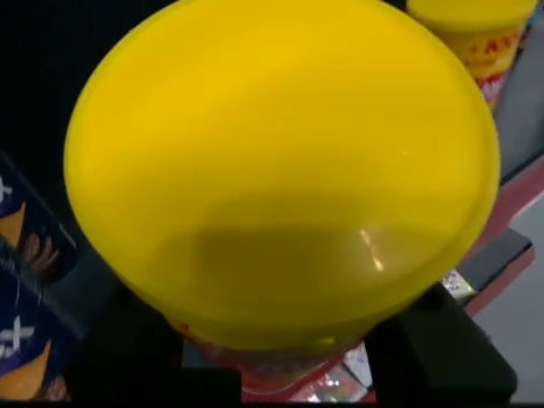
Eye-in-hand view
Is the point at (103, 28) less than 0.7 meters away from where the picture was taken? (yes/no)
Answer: Yes
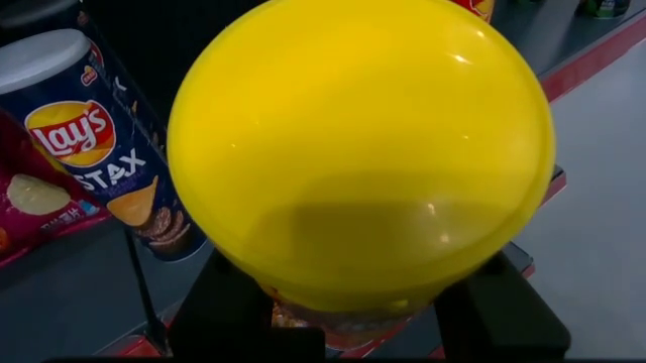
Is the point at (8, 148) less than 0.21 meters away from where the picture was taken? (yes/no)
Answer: No
